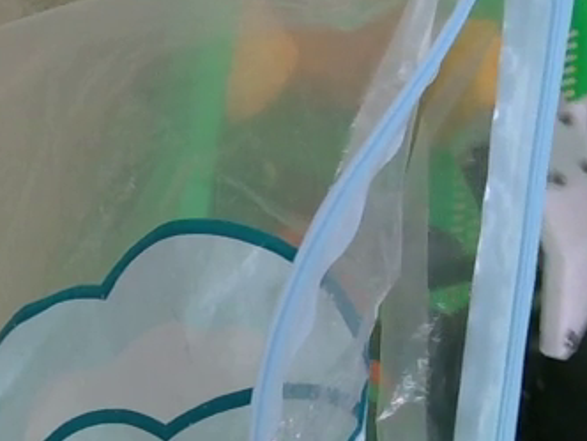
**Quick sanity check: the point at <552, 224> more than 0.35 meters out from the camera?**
no

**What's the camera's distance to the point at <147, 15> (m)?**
0.285 meters

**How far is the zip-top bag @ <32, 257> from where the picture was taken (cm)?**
25.4 centimeters

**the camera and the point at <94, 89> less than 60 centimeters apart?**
yes

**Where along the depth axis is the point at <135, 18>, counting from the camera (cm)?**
28.7 centimeters

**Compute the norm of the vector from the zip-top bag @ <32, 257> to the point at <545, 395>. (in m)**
0.186 meters

